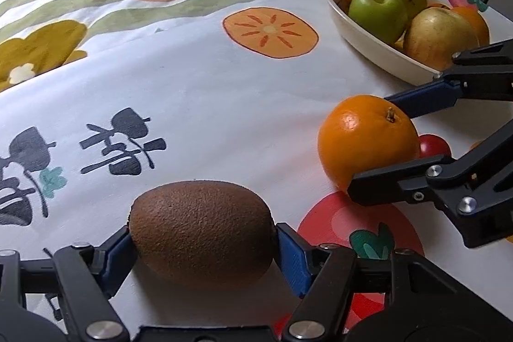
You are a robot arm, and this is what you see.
Which lies at the greater depth: the white printed cloth at pixel (193, 92) or the brown kiwi at pixel (201, 234)? Use a full sentence. -> Checking the white printed cloth at pixel (193, 92) against the brown kiwi at pixel (201, 234), the farther from the camera turns out to be the white printed cloth.
Let's figure out how wide the brown kiwi at pixel (201, 234) is. I need it in m. Round it. Use a full sentence. -> The real-world width of the brown kiwi at pixel (201, 234) is close to 0.06 meters.
